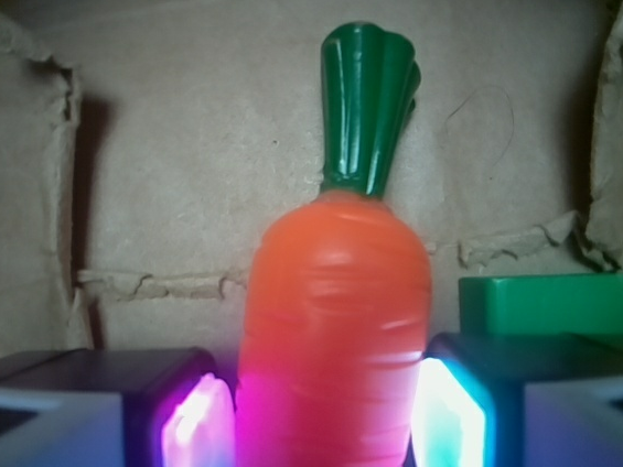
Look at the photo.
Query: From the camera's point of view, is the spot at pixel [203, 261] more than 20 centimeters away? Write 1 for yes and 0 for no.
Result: 0
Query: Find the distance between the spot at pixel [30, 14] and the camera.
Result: 7.0 centimeters
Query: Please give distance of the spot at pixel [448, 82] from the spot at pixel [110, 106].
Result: 6.7 centimeters
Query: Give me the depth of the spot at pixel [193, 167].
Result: 6.9 centimeters
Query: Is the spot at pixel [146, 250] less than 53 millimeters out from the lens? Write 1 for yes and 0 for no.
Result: 0
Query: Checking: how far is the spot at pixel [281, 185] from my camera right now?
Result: 6.9 centimeters
